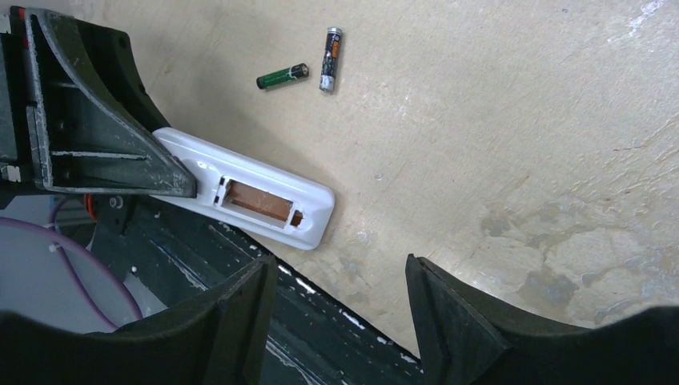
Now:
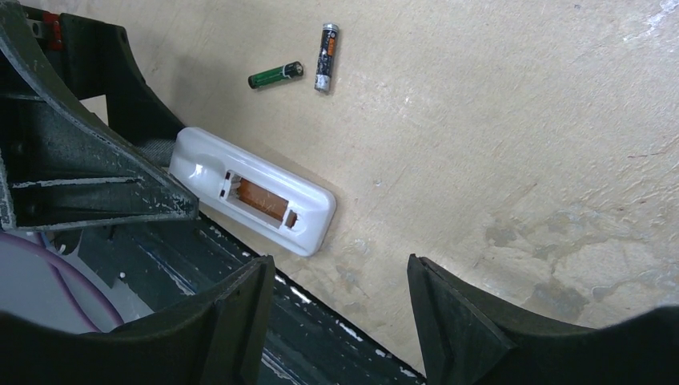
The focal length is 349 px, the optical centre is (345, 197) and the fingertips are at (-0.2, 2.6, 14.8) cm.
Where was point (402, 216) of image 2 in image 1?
[402, 208]
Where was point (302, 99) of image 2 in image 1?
[307, 98]
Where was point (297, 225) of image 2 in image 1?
[303, 224]
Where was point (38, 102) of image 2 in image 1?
[74, 89]
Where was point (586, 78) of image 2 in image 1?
[574, 76]
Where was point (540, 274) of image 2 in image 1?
[532, 262]
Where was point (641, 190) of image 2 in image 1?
[626, 181]
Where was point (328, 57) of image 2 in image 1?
[332, 59]
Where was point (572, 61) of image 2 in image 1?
[561, 61]
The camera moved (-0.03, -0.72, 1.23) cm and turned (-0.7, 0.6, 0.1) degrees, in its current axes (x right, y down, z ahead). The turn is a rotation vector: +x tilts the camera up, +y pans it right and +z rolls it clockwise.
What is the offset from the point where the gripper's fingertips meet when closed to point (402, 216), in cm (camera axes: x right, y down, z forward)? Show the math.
In image 1: (402, 208)
Lens distortion: small
Corrected for the turn = (402, 208) rotated by (0.7, -0.6, -0.1) degrees = (398, 204)
Parallax in y = 204 - 216 = -12 px
Pixels from centre = 204 - 197 = 7 px
Depth = (focal length * move down - pixels from centre * move ahead) / parallax = (349 * (-0.72) - 7 * 1.23) / (-12) = (-251.28 - 8.61) / (-12) = -259.89 / (-12) = 21.7 cm
Right of the camera = (x - centre x) * depth / focal length = (402 - 345) * 21.7 / 349 = 3.5 cm
Down from the camera = (y - centre y) * depth / focal length = (216 - 197) * 21.7 / 349 = 1.2 cm
From the fingertips = (right, down, depth) - fingertips = (3.5, 1.2, 21.7) - (-0.2, 2.6, 14.8) = (3.7, -1.4, 6.9) cm
Between the fingers? no
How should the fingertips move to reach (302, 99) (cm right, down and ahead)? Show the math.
In image 1: (307, 98)
Lens distortion: small
Corrected for the turn = (307, 98) rotated by (0.7, -0.6, -0.1) degrees = (303, 93)
Parallax in y = 93 - 99 = -6 px, too small to triangulate
Estimated depth: about 24.6 cm
Right of the camera = (x - centre x) * depth / focal length = (302 - 345) * 24.6 / 349 = -3.0 cm
Down from the camera = (y - centre y) * depth / focal length = (99 - 197) * 24.6 / 349 = -6.9 cm
From the fingertips = (right, down, depth) - fingertips = (-3.0, -6.9, 24.6) - (-0.2, 2.6, 14.8) = (-2.8, -9.5, 9.8) cm
Between the fingers? no
